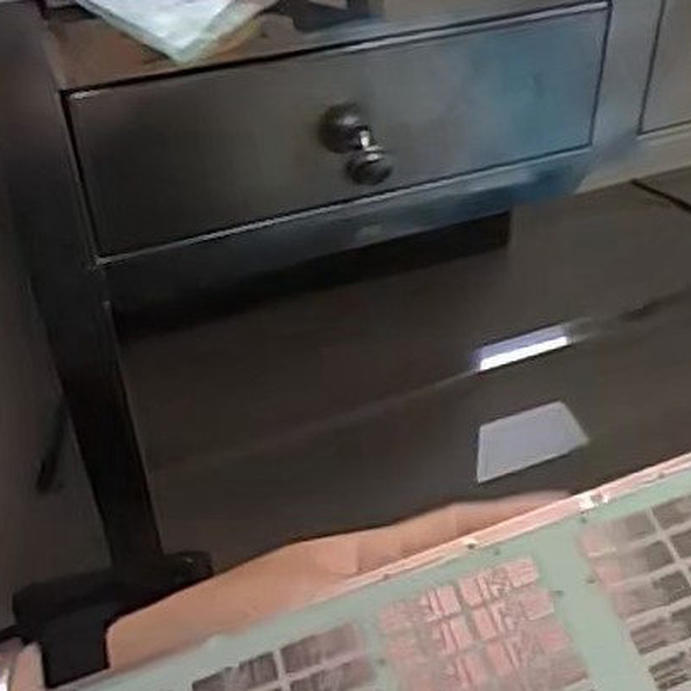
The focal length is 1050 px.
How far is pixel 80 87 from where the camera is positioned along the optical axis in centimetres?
41.4

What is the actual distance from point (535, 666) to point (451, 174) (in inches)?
10.48

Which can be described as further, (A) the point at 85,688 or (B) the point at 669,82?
(B) the point at 669,82

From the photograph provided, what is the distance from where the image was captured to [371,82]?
1.532 feet

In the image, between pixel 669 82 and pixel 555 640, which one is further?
pixel 669 82

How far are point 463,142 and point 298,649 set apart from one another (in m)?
0.263

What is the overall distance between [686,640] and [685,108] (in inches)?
12.43

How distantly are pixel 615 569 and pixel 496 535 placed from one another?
42 millimetres

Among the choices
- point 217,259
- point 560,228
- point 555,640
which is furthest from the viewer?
point 560,228

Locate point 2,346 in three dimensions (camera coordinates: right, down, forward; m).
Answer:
(-0.344, -0.003, 1.114)

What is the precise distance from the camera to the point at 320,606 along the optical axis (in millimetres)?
349

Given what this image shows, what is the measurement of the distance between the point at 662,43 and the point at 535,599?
301mm

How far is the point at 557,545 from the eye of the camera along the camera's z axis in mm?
351

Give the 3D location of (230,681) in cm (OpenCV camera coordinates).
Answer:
(-3.3, 9.9, 33.3)

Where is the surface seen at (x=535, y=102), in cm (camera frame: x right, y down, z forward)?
(9.3, -11.9, 49.9)

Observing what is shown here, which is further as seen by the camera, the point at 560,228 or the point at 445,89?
the point at 560,228

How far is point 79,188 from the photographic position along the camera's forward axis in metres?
0.451

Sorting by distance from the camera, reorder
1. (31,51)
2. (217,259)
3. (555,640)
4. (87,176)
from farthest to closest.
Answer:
(217,259) > (87,176) > (31,51) > (555,640)

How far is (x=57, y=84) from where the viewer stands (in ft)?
1.345

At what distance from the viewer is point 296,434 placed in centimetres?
104.0

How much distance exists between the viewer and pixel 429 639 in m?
0.336

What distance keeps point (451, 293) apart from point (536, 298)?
0.123 metres

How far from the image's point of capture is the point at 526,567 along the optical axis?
34.5 cm
